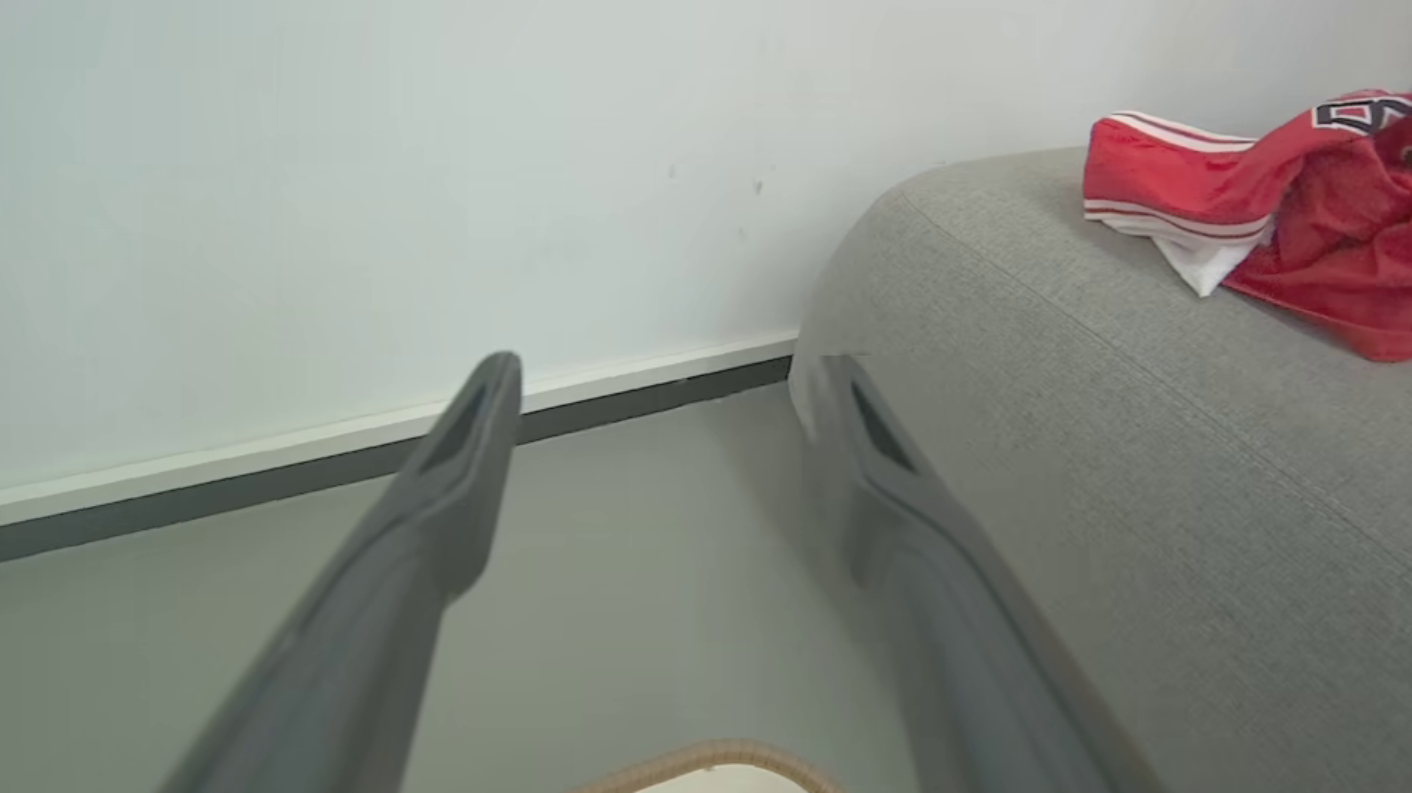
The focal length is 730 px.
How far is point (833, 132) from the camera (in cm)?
66.2
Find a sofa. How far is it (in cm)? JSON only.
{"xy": [1199, 498], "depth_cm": 36.6}
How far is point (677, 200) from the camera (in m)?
0.63
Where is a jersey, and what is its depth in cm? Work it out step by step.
Location: (1317, 214)
Opposite edges: (1303, 112), (1323, 329)
Apparent size = √((1323 - 1303)² + (329 - 112)²) = 218 px
Actual size ≈ 11.8 cm
Distance = focal length × actual size / apparent size = 730 × 11.8 / 218 = 39.5 cm
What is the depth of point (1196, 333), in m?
0.40
